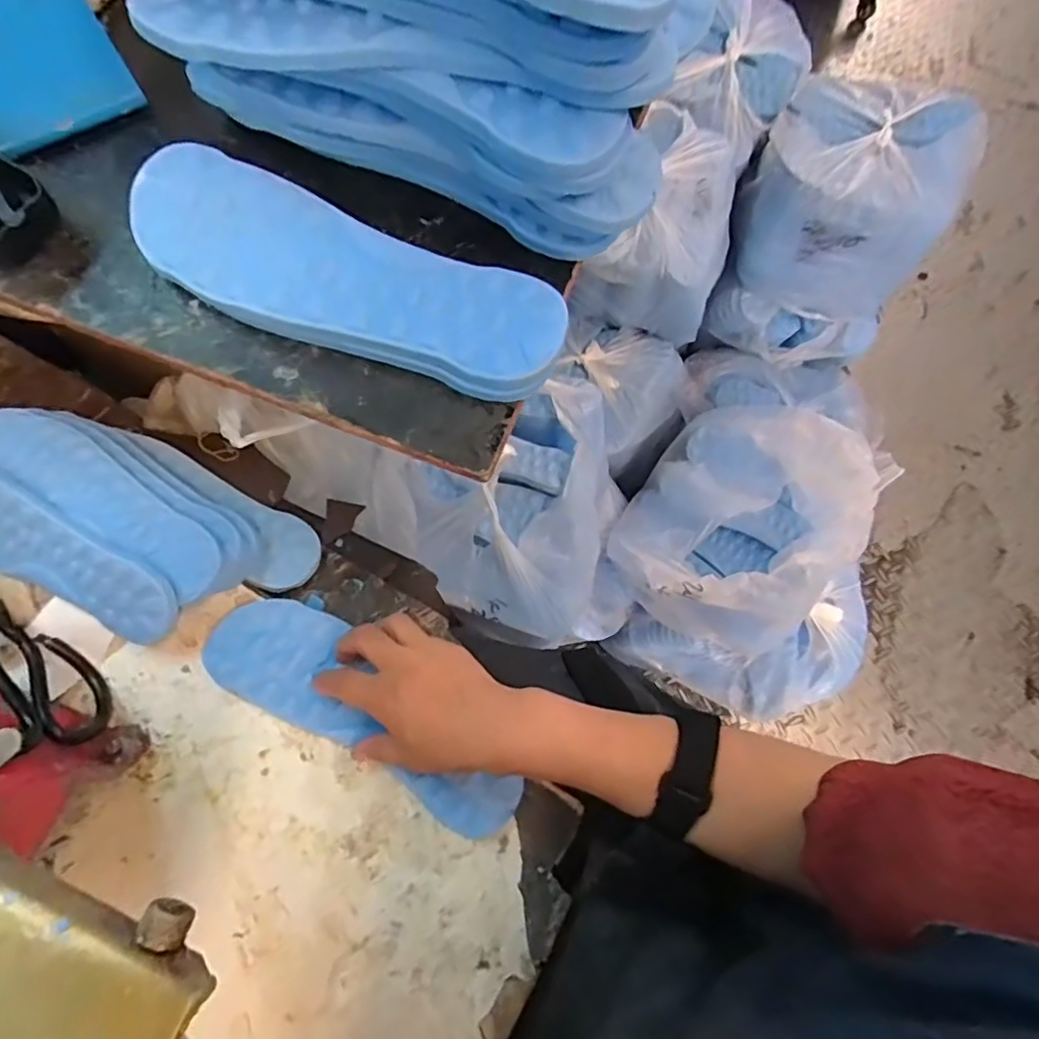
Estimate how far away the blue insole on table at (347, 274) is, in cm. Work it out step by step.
Endpoints: (128, 195), (550, 367)
Real size: about 24.7 cm
Apparent size = sqrt((550 - 128)^2 + (367 - 195)^2) = 456 px
Focal length: about 590 px
Depth = focal length * real size / apparent size = 590 * 24.7 / 456 = 32.0 cm
